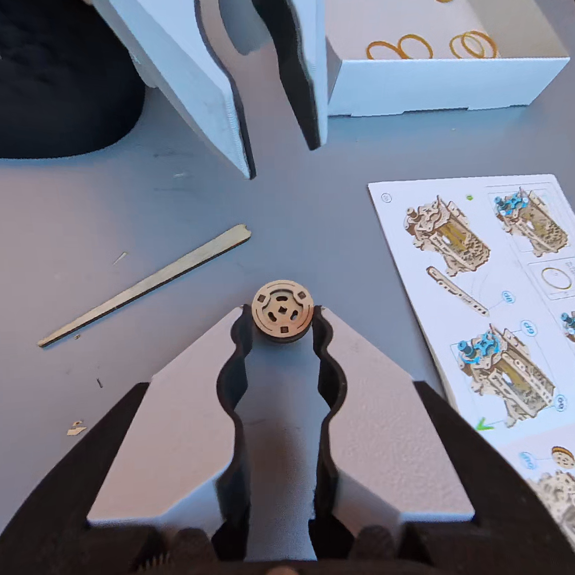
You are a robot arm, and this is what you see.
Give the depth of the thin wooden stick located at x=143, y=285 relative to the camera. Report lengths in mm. 161 millimeters.
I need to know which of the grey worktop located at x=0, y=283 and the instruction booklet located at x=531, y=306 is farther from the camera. The instruction booklet.
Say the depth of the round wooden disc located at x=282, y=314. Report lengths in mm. 155 millimeters.
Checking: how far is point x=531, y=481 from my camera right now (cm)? 15.2 centimeters.
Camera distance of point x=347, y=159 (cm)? 22.4 centimeters.
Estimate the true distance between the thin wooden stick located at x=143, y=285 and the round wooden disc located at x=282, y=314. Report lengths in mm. 63 millimeters.
